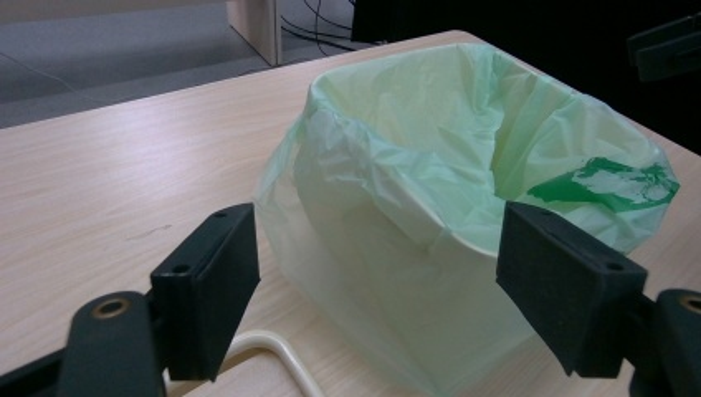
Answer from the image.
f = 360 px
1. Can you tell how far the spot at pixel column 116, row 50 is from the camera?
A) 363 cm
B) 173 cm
B
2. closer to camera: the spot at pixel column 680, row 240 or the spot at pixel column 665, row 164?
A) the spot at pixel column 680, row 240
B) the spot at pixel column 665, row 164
B
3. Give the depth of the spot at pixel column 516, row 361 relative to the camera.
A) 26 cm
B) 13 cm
A
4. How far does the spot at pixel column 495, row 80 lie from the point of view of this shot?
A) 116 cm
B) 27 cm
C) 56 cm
B
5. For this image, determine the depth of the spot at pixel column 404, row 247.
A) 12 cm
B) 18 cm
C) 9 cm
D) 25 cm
B
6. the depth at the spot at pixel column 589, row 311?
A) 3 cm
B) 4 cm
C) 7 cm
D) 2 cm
C
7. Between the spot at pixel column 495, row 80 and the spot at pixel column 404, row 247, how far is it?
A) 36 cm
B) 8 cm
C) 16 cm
C
